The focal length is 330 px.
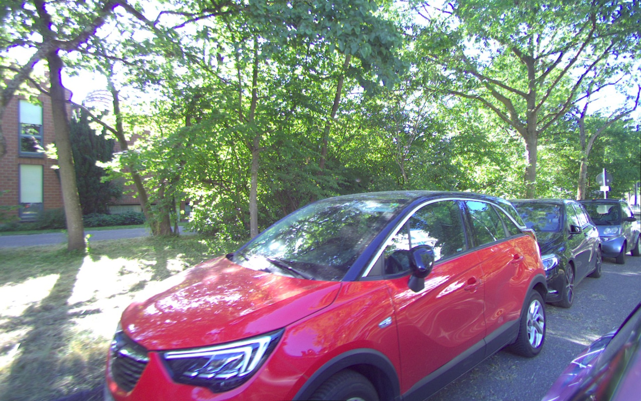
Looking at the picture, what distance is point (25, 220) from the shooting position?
1466cm

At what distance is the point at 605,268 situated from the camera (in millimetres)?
7081

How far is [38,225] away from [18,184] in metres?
2.11

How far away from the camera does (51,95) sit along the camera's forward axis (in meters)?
7.63

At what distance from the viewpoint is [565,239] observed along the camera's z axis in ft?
15.6

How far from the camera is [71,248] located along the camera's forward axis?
7.69 metres

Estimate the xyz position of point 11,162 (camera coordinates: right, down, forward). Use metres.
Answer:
(-13.23, -1.42, 14.38)

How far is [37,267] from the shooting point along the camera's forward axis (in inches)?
239

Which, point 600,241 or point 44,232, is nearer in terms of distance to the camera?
point 600,241

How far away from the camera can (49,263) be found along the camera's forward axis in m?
6.76

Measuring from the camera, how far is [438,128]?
10.6 metres

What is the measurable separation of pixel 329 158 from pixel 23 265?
794 centimetres

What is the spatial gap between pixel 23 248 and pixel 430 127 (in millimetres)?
11776

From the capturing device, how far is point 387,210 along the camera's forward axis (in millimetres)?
2279

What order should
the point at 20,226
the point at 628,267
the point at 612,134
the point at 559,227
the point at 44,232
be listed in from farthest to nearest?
the point at 612,134
the point at 20,226
the point at 44,232
the point at 628,267
the point at 559,227

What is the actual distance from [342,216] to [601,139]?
104 ft

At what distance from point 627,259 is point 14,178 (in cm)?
2163

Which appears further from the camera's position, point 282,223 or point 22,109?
point 22,109

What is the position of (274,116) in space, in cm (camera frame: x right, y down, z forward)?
(-71, -131, 566)

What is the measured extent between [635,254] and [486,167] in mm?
5112

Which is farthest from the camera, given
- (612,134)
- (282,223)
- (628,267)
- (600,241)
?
(612,134)

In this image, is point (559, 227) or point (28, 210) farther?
point (28, 210)

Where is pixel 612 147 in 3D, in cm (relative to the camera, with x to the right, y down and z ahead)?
(2224, -352, 2489)
